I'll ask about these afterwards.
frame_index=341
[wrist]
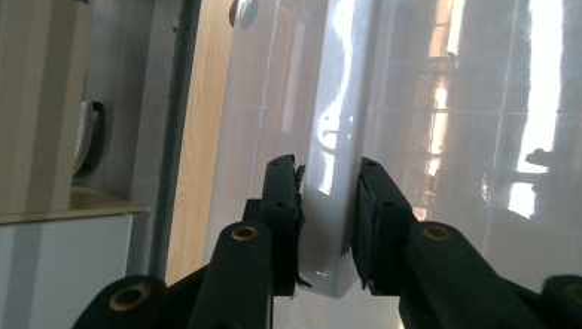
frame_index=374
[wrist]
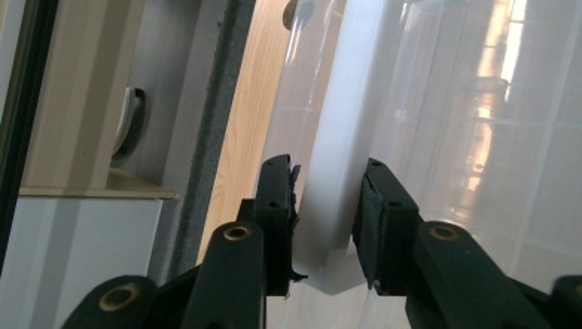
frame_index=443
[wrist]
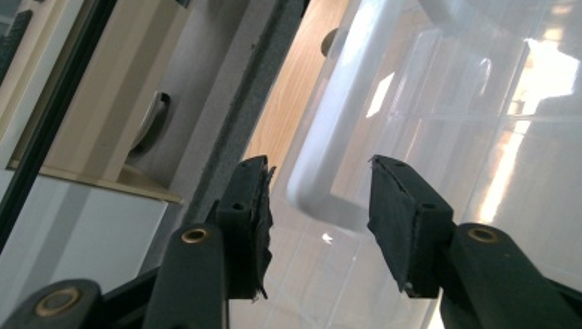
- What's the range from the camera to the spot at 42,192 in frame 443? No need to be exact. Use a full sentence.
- From the lens, the spot at 42,192 in frame 443 is about 1.1 m away.
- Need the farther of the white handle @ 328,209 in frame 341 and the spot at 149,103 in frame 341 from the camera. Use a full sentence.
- Ranking the white handle @ 328,209 in frame 341 and the spot at 149,103 in frame 341 by depth, the farther comes out as the spot at 149,103 in frame 341.
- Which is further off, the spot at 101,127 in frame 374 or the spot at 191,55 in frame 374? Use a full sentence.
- Of the spot at 101,127 in frame 374 and the spot at 191,55 in frame 374, the more remote from the camera is the spot at 191,55 in frame 374.
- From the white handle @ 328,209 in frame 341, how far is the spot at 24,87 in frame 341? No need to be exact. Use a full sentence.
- The spot at 24,87 in frame 341 lies at a distance from the white handle @ 328,209 in frame 341 of about 1.3 m.
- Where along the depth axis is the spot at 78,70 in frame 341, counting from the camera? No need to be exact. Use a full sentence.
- The depth at the spot at 78,70 in frame 341 is 1.2 m.
